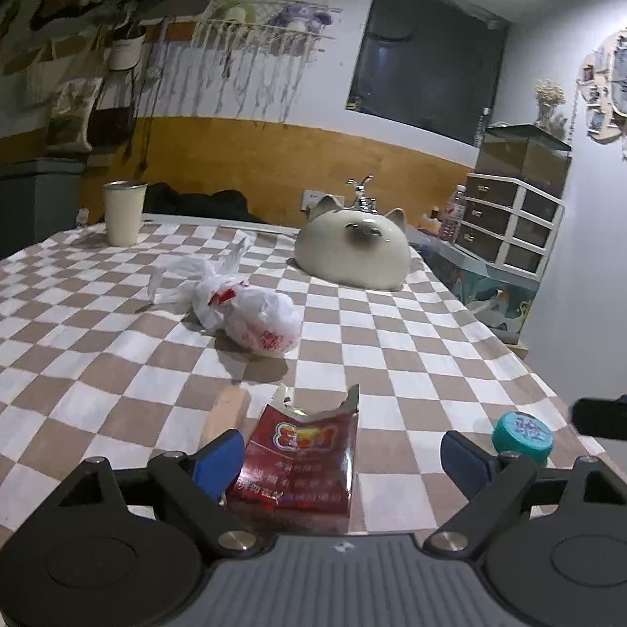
toward the white plastic bag at column 262, row 319, the camera-relative depth direction for the cream cat-shaped ceramic bowl at column 347, row 247: closer
Going from the cream cat-shaped ceramic bowl at column 347, row 247 to the red wrapper at column 275, row 486 in camera left/right, up/down and forward/back terms: 3.5 cm to the left, 20.0 cm down and 34.2 cm back.
Sliding the white plastic bag at column 262, row 319 over to the red wrapper at column 275, row 486 would move it in the image in this vertical direction: down.
